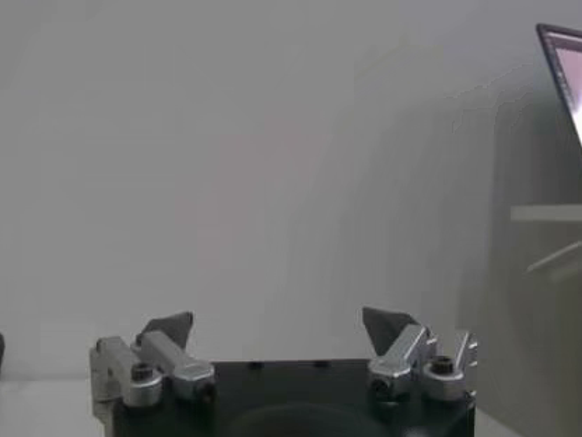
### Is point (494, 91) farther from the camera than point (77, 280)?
Yes.

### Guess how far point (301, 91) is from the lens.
About 0.603 meters.

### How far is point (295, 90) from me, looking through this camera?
About 0.601 meters.

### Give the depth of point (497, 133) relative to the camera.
About 0.686 meters.

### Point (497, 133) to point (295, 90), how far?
About 0.309 meters.

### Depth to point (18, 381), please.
About 0.496 meters.

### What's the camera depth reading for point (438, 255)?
About 0.656 meters.

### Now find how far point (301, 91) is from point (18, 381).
About 0.483 meters.

